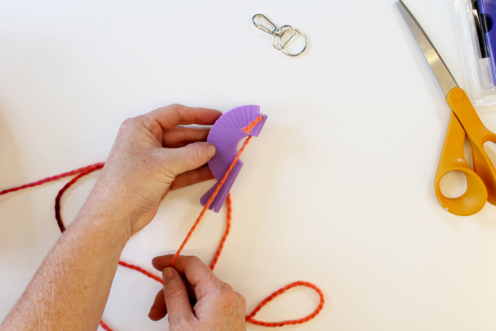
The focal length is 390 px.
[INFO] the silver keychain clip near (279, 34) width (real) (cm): 2.2
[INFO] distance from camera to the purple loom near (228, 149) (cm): 33.4
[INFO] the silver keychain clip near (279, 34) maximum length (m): 0.056
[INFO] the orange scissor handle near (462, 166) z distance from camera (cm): 33.9
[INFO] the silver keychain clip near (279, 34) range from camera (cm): 35.9
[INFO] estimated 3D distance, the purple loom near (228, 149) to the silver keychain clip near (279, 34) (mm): 120
